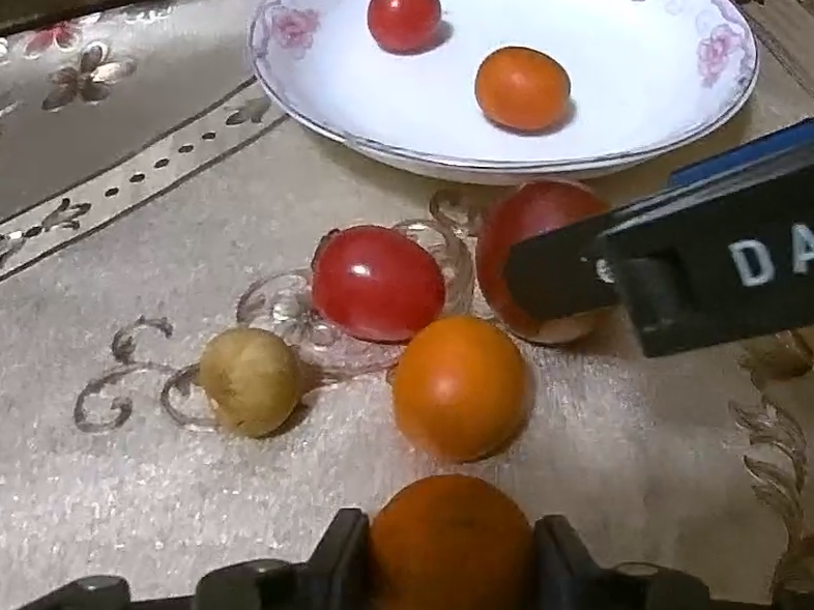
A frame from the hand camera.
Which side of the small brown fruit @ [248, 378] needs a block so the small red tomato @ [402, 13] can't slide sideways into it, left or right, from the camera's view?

right

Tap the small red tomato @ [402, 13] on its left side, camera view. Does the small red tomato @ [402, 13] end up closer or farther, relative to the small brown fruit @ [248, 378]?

farther

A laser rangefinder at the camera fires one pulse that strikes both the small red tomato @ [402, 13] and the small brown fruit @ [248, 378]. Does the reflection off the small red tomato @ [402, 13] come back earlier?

no

